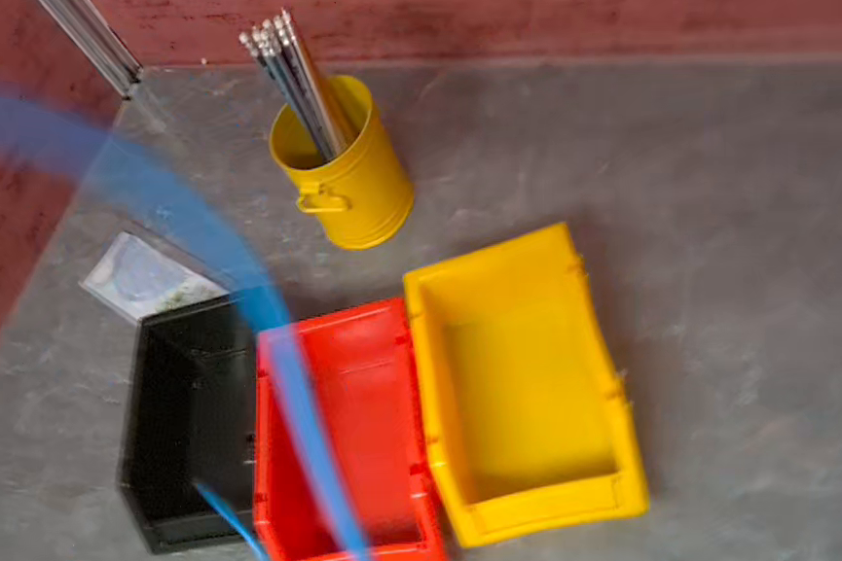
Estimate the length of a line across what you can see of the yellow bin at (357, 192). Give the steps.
Actual size ≈ 8.7 cm
Opposite edges: (297, 189), (389, 143)
Apparent size = √((389 − 297)² + (189 − 143)²) = 103 px
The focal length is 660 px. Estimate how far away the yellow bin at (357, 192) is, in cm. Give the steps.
Depth = focal length × actual size ÷ apparent size = 660 × 8.7 ÷ 103 = 55.7 cm
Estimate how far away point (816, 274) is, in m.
0.457
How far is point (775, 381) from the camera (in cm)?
43.8
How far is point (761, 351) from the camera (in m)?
0.449
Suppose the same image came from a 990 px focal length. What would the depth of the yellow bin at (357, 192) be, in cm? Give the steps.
Depth = focal length × actual size ÷ apparent size = 990 × 8.7 ÷ 103 = 83.6 cm
